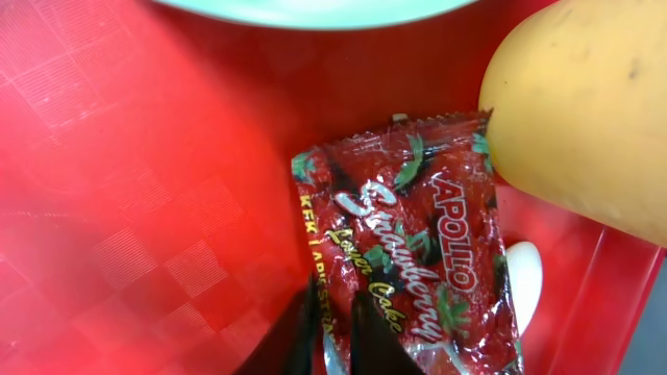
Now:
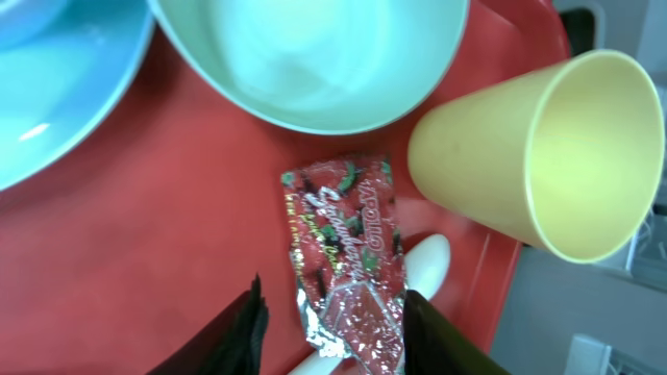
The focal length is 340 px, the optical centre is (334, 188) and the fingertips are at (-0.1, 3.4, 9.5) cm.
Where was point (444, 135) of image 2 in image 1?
[588, 50]
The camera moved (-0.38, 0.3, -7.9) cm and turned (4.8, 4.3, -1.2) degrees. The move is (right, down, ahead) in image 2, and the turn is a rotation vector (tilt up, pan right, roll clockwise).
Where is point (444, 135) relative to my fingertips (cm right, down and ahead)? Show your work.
Match in image 1: (588, 50)
Lens distortion: small
Corrected for the turn = (588, 50) rotated by (-4.8, -4.3, 1.2) degrees = (546, 93)
Disparity in x = 546 - 444 = 102 px
Pixels from centre = 546 - 334 = 212 px
Depth = (focal length · move right - pixels from centre · move ahead) / disparity = (340 · (-0.38) - 212 · (-7.9)) / 102 = (-129.2 - (-1674.8)) / 102 = 1545.6 / 102 = 15.2 cm
Right of the camera = (x - centre x) · depth / focal length = (444 - 334) · 15.2 / 340 = 4.9 cm
Down from the camera = (y - centre y) · depth / focal length = (135 - 188) · 15.2 / 340 = -2.4 cm
Offset = (right, down, depth) - fingertips = (4.9, -2.4, 15.2) - (-0.1, 3.4, 9.5) = (5.0, -5.8, 5.7) cm
If I closed now, would that point be between the fingertips? no
